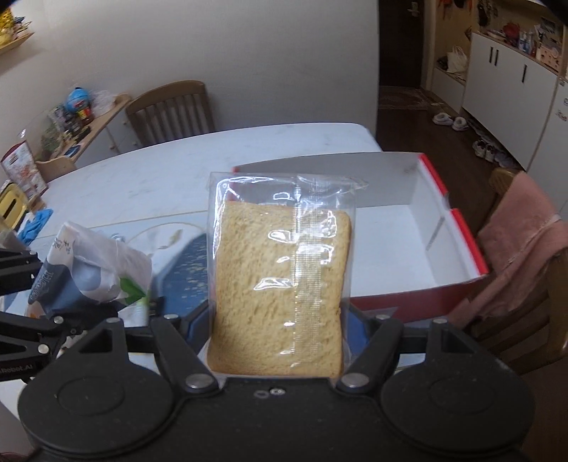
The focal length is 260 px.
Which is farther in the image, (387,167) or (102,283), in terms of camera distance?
(387,167)

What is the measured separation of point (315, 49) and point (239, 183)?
1.255 metres

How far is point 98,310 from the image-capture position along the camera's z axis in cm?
13.9

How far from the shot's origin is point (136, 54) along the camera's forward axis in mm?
921

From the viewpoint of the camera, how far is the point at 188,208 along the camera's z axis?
1.614 feet

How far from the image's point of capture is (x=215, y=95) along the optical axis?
117.2 centimetres

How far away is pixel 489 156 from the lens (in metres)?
1.551

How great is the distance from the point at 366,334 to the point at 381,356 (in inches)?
1.16

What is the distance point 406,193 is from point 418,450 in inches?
16.77

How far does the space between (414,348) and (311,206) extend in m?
0.081

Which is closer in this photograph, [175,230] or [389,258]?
[389,258]

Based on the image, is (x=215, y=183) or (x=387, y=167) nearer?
(x=215, y=183)

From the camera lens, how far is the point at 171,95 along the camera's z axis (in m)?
1.074

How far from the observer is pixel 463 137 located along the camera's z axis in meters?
1.808

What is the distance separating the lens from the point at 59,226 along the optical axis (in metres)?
0.547

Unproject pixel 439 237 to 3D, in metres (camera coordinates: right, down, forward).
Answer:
(0.216, -0.007, 0.310)

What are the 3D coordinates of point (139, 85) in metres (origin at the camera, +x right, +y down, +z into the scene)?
(-0.728, -0.820, 1.061)
